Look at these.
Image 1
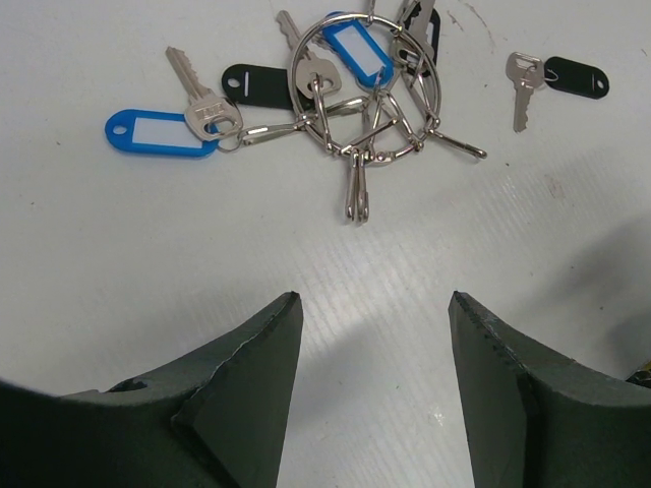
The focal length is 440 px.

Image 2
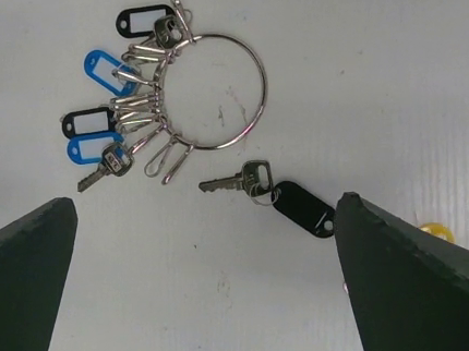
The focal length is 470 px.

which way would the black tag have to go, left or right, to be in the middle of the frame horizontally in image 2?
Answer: Left.
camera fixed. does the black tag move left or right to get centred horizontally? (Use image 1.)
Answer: Left.
